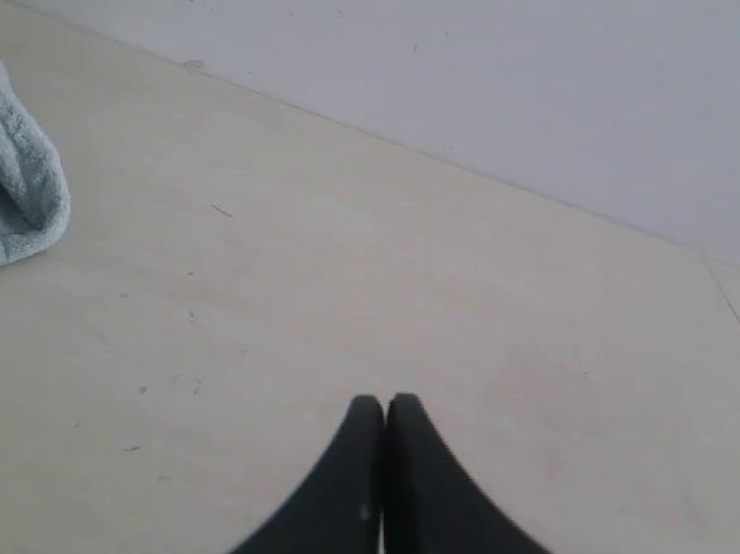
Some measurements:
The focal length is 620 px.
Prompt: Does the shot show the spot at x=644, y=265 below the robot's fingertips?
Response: no

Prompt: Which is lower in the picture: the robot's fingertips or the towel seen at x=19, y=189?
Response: the robot's fingertips

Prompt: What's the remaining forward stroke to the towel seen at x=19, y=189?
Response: about 26.7 cm

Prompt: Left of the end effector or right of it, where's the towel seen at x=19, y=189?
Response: left

